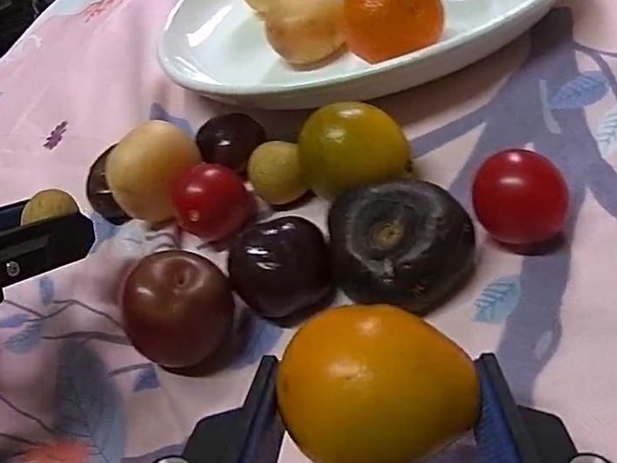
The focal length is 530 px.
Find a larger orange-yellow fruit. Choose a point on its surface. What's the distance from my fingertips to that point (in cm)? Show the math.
Where the fingertips would meet: pixel (386, 382), depth ≈ 12.9 cm
Larger orange-yellow fruit: pixel (373, 406), depth ≈ 9.3 cm
Ahead = object depth - fingertip depth = 9.3 - 12.9 = -3.6 cm
Right of the fingertips ≈ -0.3 cm
Down from the fingertips ≈ -0.6 cm
Straight-line distance = sqrt(ahead^2 + right^2 + down^2) = sqrt((-3.6)^2 + (-0.3)^2 + (-0.6)^2) = 3.7 cm
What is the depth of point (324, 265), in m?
0.17
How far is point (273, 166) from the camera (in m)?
0.20
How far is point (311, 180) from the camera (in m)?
0.19
